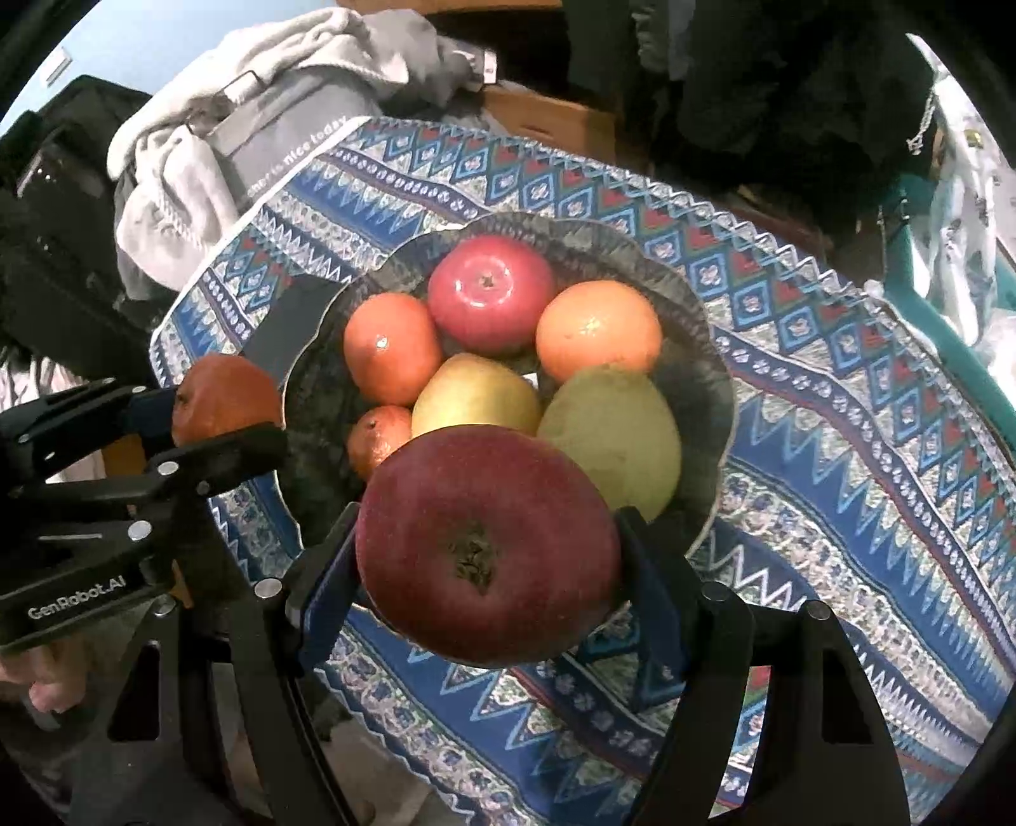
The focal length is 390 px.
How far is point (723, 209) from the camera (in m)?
0.220
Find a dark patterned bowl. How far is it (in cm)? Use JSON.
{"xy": [705, 394], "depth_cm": 16.2}
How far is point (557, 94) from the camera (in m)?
0.571
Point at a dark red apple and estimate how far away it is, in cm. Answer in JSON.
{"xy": [486, 544], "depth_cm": 7.8}
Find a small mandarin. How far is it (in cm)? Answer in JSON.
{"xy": [378, 439], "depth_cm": 19.7}
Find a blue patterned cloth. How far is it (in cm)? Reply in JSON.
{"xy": [826, 394], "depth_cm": 15.7}
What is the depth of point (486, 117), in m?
0.674
